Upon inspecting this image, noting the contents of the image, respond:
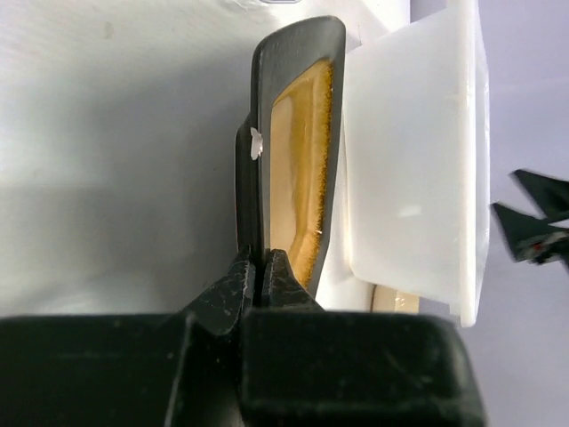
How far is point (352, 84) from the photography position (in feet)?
1.127

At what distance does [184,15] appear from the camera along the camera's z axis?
0.647ft

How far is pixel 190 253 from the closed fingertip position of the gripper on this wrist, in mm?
70

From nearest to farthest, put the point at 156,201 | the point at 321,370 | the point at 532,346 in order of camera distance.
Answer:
the point at 321,370
the point at 156,201
the point at 532,346

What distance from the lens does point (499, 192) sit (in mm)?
645

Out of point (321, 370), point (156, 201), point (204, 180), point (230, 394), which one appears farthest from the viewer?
point (204, 180)

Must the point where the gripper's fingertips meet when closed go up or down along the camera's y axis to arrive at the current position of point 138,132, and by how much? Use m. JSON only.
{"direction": "up", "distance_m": 0.059}

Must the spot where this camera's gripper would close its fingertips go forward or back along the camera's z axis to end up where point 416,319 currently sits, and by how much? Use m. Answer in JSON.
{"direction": "back", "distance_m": 0.115}

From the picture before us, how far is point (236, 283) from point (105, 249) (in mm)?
88

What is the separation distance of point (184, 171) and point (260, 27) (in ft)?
0.445

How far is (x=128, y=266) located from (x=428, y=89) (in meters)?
0.272

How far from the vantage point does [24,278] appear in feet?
0.433

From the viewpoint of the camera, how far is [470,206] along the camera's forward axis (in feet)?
0.992

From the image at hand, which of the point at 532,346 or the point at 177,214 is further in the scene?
the point at 532,346

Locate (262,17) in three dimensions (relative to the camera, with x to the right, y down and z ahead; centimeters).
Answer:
(-1.1, -15.0, 26.0)

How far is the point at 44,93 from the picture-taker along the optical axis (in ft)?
0.450

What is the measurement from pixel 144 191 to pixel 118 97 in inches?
1.82

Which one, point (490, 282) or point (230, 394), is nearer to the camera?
point (230, 394)

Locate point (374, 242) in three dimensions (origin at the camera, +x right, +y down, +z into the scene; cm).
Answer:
(10.8, 2.8, 38.7)

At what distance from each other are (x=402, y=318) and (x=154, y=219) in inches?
6.53

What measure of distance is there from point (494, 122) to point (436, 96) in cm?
45.1

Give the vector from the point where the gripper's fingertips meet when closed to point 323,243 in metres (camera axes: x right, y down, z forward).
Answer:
(0.043, 0.005, 0.138)

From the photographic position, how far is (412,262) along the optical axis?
36.2 centimetres

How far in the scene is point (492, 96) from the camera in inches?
25.44

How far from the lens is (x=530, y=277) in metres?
0.623

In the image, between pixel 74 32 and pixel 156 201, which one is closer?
pixel 74 32

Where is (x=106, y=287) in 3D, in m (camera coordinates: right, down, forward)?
(-0.079, 0.032, 0.159)
